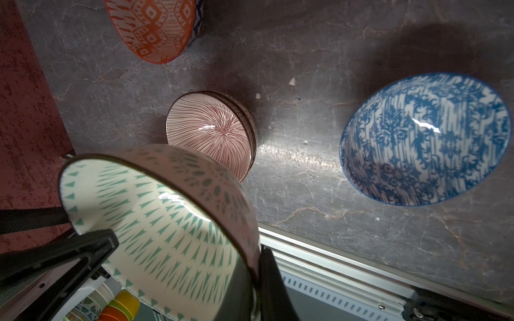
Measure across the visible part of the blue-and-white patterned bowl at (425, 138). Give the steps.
Physical size ≈ 11.4 cm
Edges: (408, 78), (443, 200)
Apparent size = √((443 − 408)² + (200 − 78)²) = 127 px
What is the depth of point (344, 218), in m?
0.275
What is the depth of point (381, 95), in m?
0.159
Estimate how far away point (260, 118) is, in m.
0.255
